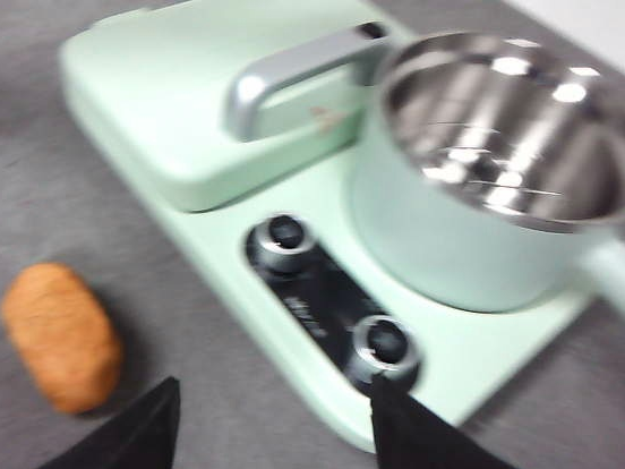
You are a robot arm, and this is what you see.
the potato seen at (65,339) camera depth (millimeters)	279
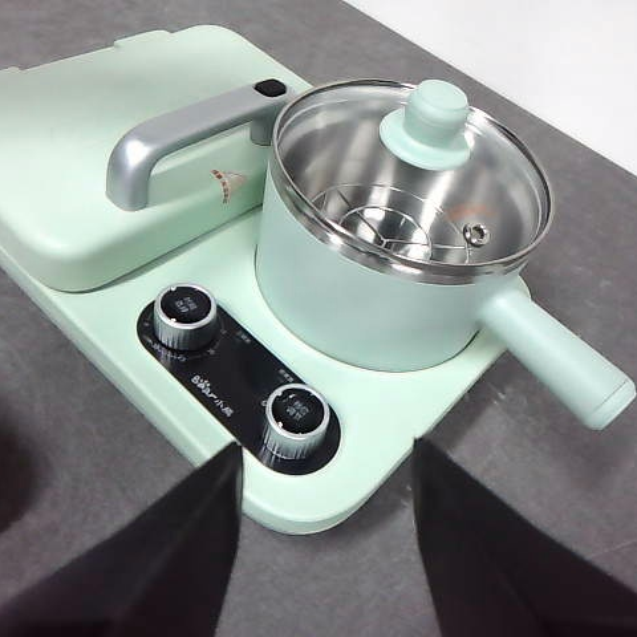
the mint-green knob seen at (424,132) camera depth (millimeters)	303
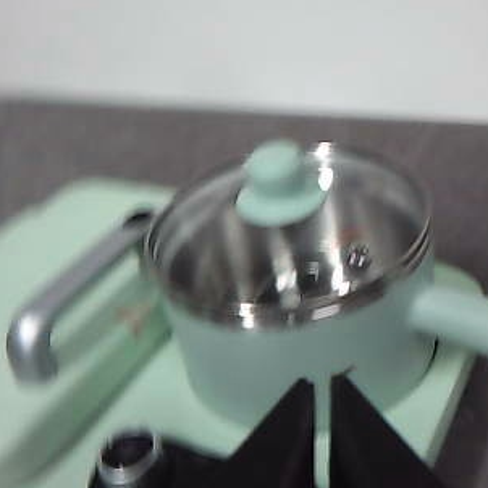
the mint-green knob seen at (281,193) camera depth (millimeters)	381
